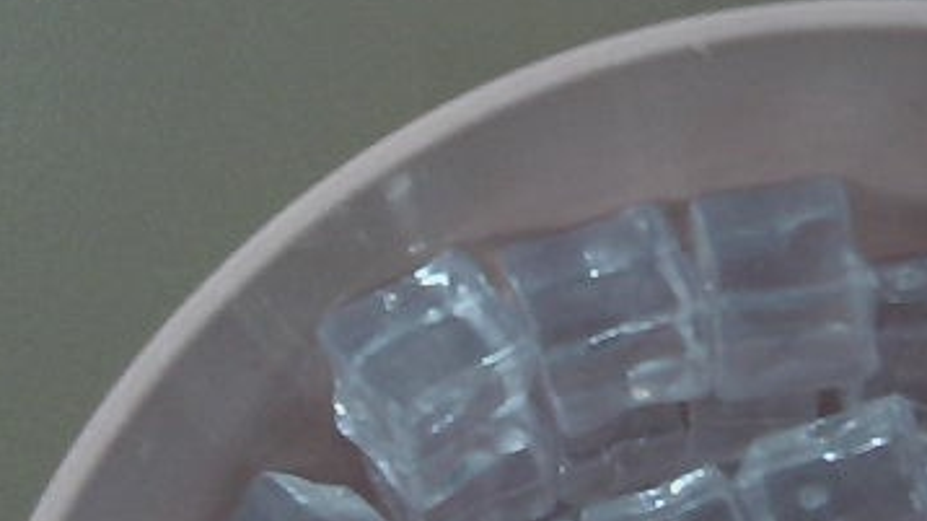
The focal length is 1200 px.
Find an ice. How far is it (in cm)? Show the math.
Position in the image: (783, 270)
Endpoints: (773, 187), (801, 389)
Span in the image = √((801 - 773)² + (389 - 187)²) = 204 px
Actual span ≈ 2.8 cm
Depth = focal length × actual span / span in the image = 1200 × 2.8 / 204 = 16.5 cm
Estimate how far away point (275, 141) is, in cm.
23.7
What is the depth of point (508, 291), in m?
0.160
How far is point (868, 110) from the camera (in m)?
0.143
